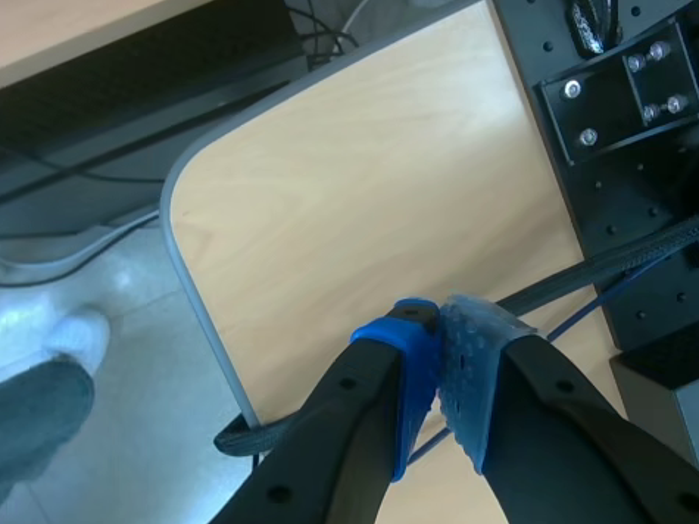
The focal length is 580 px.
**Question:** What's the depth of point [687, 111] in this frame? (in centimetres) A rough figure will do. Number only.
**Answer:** 31

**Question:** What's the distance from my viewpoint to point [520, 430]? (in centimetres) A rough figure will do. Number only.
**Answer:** 9

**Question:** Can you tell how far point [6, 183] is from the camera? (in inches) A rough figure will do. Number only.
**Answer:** 22

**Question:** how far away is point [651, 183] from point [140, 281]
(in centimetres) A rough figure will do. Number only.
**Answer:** 91

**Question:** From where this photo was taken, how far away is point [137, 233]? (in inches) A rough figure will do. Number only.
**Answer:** 42

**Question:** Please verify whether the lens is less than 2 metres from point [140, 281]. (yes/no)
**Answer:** yes

